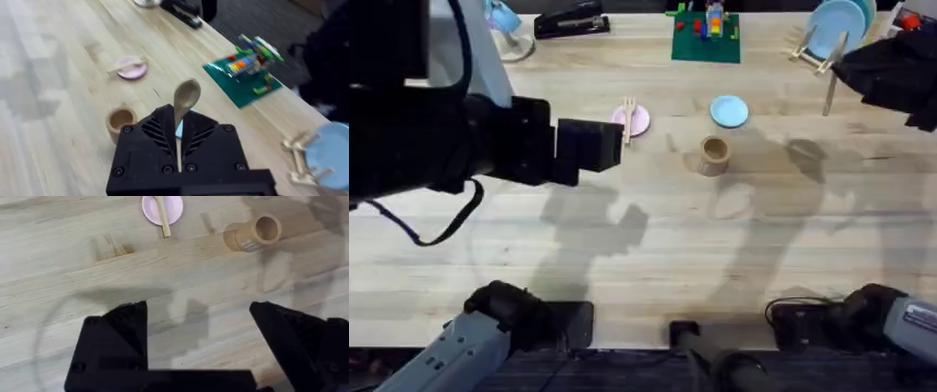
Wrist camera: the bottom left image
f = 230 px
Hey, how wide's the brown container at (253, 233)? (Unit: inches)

2.2

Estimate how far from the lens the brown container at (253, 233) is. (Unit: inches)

15.7

